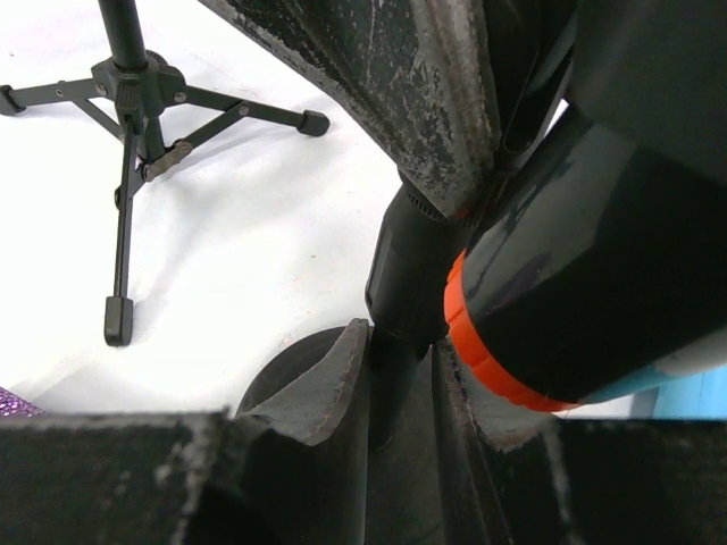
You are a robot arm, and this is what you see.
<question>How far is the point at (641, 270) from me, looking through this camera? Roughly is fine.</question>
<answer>It's roughly 5 centimeters from the lens.</answer>
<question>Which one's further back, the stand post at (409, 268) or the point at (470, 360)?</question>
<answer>The farther one is the stand post at (409, 268).</answer>
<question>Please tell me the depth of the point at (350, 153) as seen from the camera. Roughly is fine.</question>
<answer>It's about 33 centimeters away.</answer>
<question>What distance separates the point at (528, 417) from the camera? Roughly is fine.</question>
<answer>Maybe 7 centimeters.</answer>
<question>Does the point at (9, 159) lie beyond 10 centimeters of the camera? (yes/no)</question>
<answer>Yes.</answer>
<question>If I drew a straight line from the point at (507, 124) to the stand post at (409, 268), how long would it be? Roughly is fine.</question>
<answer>Roughly 4 centimeters.</answer>
